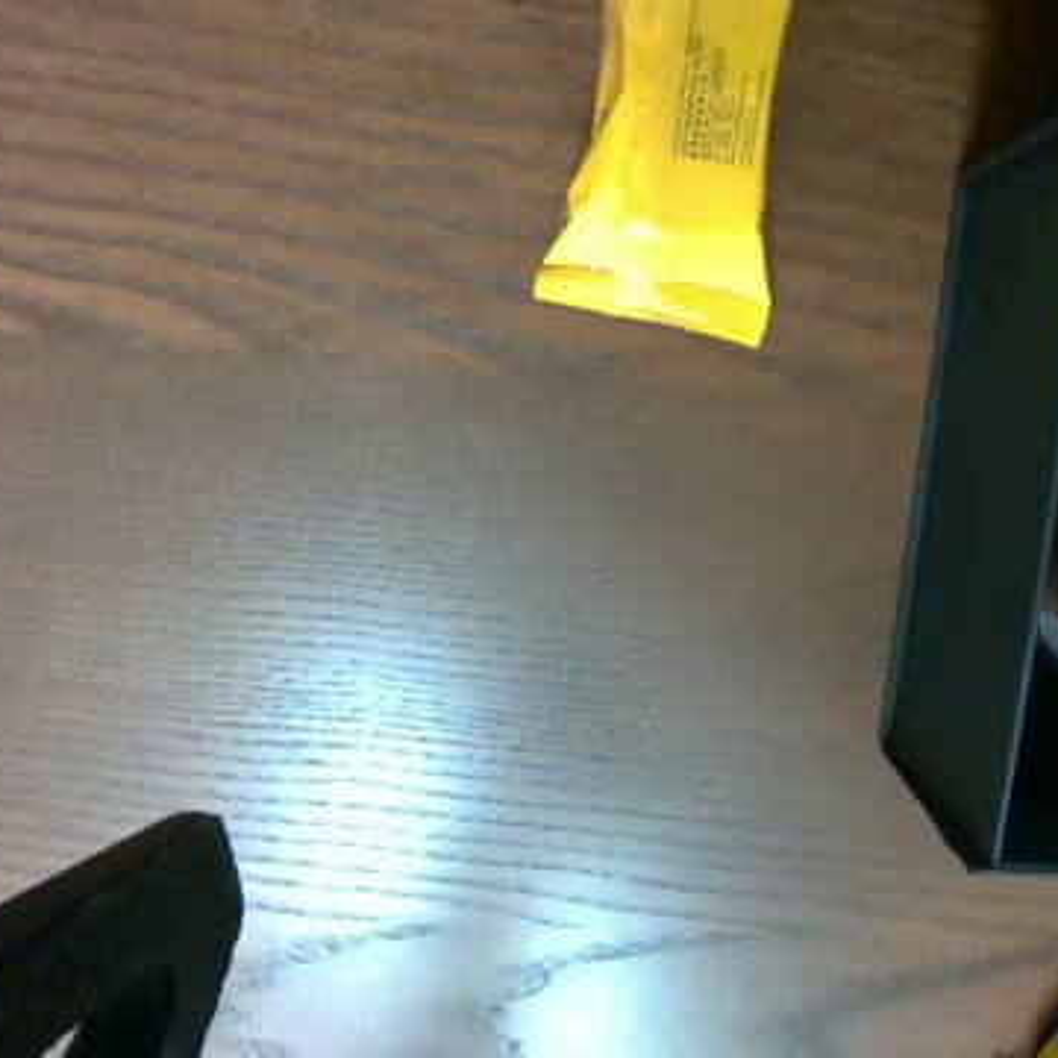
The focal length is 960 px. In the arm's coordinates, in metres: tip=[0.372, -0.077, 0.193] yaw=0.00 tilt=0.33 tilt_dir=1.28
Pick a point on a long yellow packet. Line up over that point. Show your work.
Long yellow packet: at (677, 148)
Spot straight below the gripper: (602, 549)
Offset right in the picture ≈ 0.019 m
Offset up in the picture ≈ 0.111 m
Picture right, in the arm's axes = (cos(yaw), sin(yaw)) = (cos(0.00), sin(0.00)) = (1.000, 0.000)
Picture up, in the arm's axes = (-sin(yaw), cos(yaw)) = (0.000, 1.000)
Move = offset right × picture right + offset up × picture up = 0.019 × (1.000, 0.000) + 0.111 × (0.000, 1.000) = (0.019, 0.111) m
Goal = tip + move = (0.372, -0.077) + (0.019, 0.111) = (0.391, 0.034) m
Length of the move = √(0.019² + 0.111²) = 0.113 m
Lined up before moving (within 0.02 m)? 0.113 ≥ 0.02, so no
